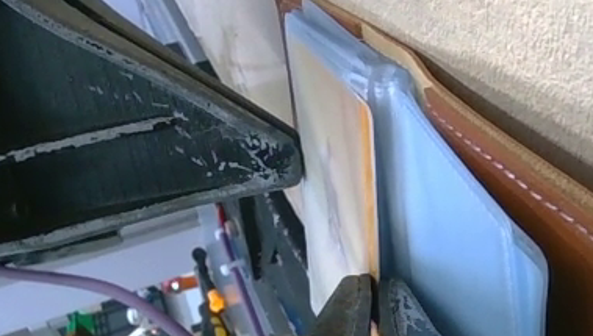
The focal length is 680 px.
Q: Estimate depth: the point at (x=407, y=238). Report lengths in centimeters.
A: 12.3 cm
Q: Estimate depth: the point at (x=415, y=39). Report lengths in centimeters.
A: 12.7 cm
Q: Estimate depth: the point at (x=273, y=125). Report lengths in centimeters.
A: 18.2 cm
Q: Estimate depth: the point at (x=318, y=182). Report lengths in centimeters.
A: 17.4 cm
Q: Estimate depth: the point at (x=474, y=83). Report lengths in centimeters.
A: 10.9 cm
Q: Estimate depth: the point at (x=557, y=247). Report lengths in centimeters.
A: 8.2 cm
